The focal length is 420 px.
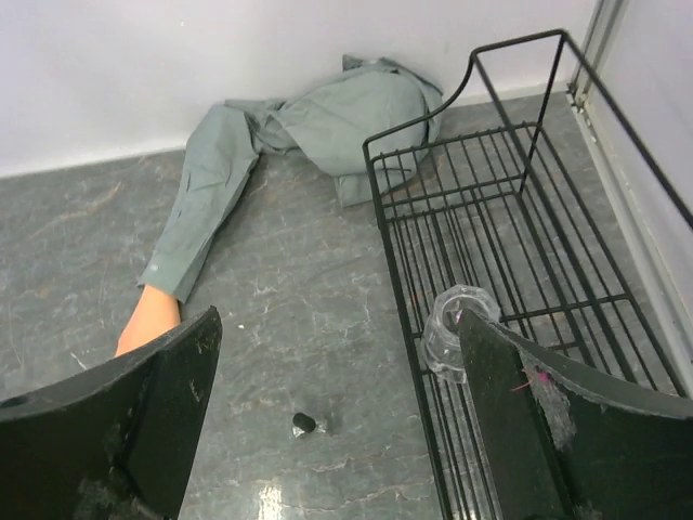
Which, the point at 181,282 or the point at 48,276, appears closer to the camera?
the point at 181,282

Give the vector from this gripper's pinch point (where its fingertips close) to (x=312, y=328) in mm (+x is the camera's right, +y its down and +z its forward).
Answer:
(-39, 66, 393)

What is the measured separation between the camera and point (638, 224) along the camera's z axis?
52.0cm

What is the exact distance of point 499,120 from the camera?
655mm

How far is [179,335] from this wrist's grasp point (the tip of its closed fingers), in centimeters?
5.4

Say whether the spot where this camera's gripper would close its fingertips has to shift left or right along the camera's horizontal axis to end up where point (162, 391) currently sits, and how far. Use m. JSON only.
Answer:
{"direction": "left", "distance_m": 0.042}

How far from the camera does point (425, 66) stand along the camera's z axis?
660mm

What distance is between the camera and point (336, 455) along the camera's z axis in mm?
464

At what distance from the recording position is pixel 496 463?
0.114 metres

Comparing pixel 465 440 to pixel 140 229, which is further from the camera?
pixel 140 229

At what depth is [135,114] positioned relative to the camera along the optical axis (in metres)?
0.720

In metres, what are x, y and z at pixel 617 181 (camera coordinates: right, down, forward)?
(0.360, -0.105, 0.553)

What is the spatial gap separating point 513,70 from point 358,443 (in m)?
0.601

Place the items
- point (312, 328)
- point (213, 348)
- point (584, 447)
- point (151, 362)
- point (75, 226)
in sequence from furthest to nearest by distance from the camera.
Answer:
1. point (75, 226)
2. point (312, 328)
3. point (213, 348)
4. point (151, 362)
5. point (584, 447)

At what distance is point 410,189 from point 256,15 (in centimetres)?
32.5

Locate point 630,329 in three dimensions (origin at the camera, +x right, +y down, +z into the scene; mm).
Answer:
(318, 76, 466)

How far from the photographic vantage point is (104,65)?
64.0 centimetres

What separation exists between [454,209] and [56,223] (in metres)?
0.667

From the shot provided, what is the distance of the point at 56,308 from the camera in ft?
2.093

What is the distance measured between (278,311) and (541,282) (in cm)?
33.4

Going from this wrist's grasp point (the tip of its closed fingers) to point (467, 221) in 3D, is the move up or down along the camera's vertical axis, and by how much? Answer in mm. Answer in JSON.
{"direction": "up", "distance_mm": 74}

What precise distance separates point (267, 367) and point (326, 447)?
4.78 inches

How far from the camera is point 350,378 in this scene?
1.647ft

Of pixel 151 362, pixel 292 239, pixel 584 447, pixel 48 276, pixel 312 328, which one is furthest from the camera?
pixel 48 276

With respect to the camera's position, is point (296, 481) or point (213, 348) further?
point (296, 481)

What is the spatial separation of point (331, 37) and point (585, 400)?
2.121ft

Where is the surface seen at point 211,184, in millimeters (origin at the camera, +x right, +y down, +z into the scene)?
(-203, -116, 645)
